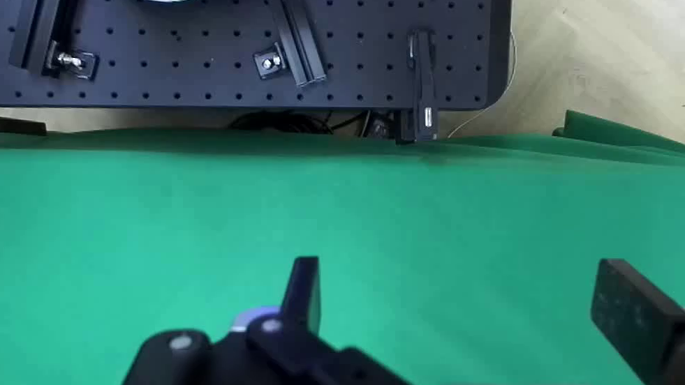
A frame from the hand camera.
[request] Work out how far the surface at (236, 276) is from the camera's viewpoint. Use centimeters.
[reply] 55.0 cm, roughly.
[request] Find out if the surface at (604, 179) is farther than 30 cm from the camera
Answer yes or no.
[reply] yes
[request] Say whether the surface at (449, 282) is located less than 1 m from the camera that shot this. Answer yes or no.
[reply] yes
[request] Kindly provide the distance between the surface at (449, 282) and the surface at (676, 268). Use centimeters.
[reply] About 25.9 cm apart.
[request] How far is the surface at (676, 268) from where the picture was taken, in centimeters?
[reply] Roughly 55.9 cm.
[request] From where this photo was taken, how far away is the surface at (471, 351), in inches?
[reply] About 22.2 in.
